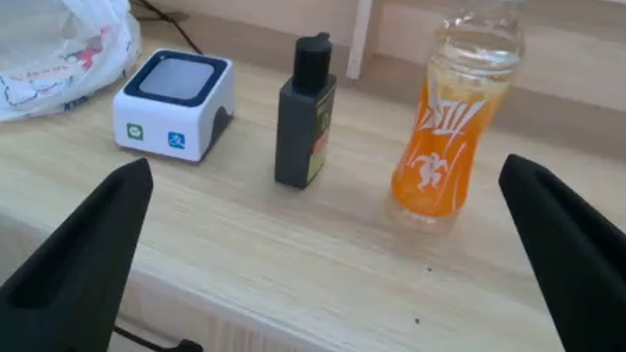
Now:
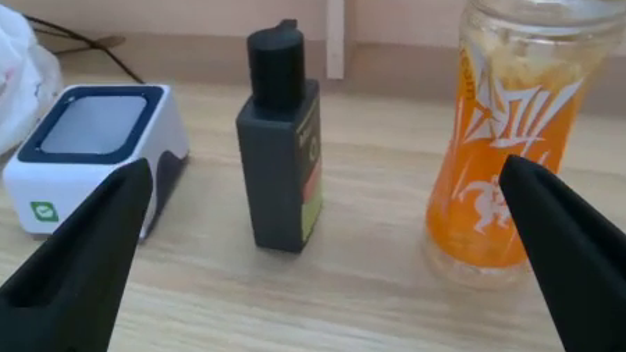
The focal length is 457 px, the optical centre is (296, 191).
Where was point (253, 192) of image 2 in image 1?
[281, 141]
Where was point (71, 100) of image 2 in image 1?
[161, 59]
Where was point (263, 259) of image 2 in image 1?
[278, 189]
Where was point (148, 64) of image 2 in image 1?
[206, 40]
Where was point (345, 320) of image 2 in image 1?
[325, 233]
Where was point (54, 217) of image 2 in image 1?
[141, 137]
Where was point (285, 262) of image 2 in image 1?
[293, 193]
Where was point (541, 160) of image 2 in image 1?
[463, 147]
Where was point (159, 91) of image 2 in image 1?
[224, 63]
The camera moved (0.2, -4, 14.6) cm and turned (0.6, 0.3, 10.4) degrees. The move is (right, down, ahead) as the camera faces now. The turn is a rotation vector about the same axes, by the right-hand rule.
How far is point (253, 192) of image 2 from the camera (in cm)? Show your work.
In image 1: (281, 141)
Lens distortion: small
Corrected for the turn = (281, 141) rotated by (-0.6, -0.3, -10.4) degrees = (270, 150)
Shift in y = 150 − 192 = -42 px
Pixels from centre = 150 − 191 = -41 px
Depth = (focal length × move down − pixels from centre × move ahead) / shift = (457 × (-4) − (-41) × 14.6) / (-42) = (-1828 − (-598.6)) / (-42) = -1229.4 / (-42) = 29.3 cm
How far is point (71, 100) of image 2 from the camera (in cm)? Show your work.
In image 1: (161, 59)
Lens distortion: small
Corrected for the turn = (161, 59) rotated by (-0.6, -0.3, -10.4) degrees = (138, 91)
Shift in x = 138 − 71 = 67 px
Pixels from centre = 138 − 296 = -158 px
Depth = (focal length × move right − pixels from centre × move ahead) / shift = (457 × 0.2 − (-158) × 14.6) / 67 = (91.4 − (-2306.8)) / 67 = 2398.2 / 67 = 35.8 cm
